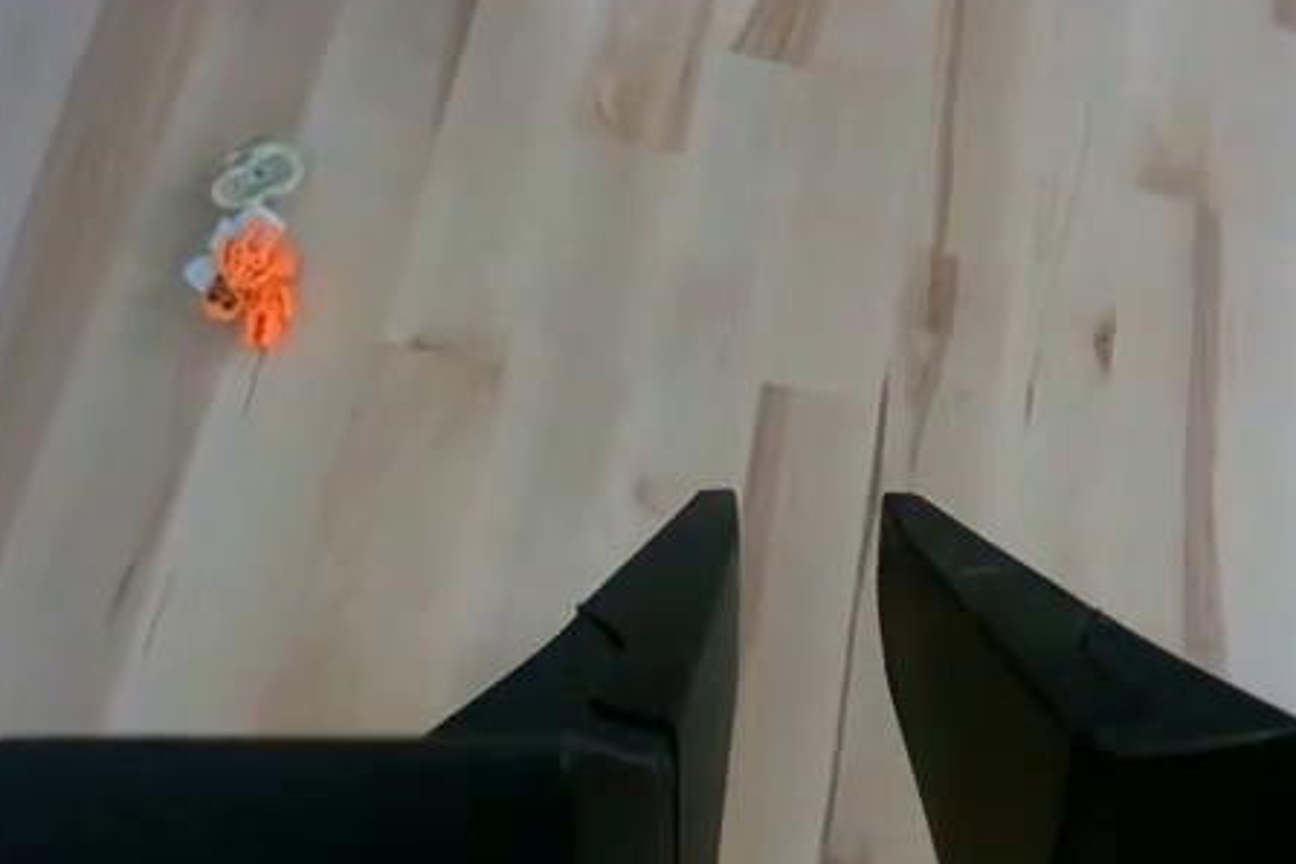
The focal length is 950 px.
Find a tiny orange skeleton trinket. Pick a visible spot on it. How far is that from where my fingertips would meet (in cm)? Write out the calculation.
Where the fingertips would meet: pixel (828, 550), depth ≈ 10.9 cm
Tiny orange skeleton trinket: pixel (244, 273), depth ≈ 29.7 cm
Ahead = object depth - fingertip depth = 29.7 - 10.9 = 18.8 cm
Right of the fingertips ≈ -16.6 cm
Down from the fingertips ≈ -5.5 cm
Straight-line distance = √(ahead² + right² + down²) = √(18.8² + (-16.6)² + (-5.5)²) = 25.7 cm
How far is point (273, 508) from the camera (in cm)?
29.9
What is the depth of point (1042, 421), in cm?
34.7
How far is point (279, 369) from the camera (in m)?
0.310
